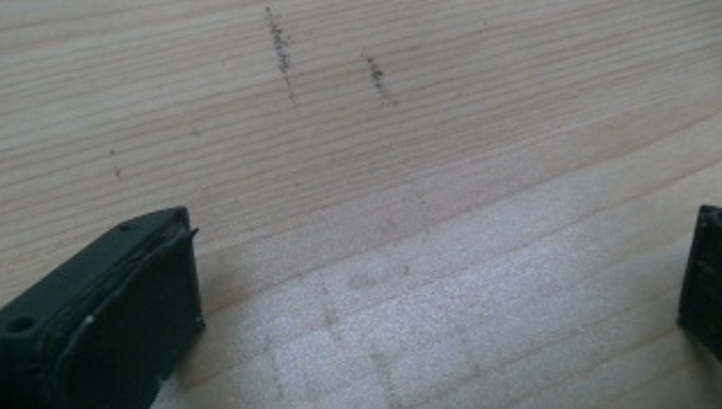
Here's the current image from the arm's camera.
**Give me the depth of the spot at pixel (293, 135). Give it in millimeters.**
Roughly 118 mm

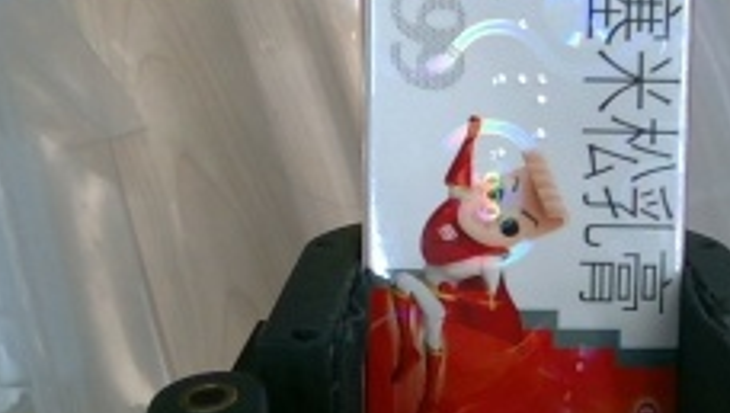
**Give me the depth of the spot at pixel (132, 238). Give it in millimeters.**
Roughly 265 mm

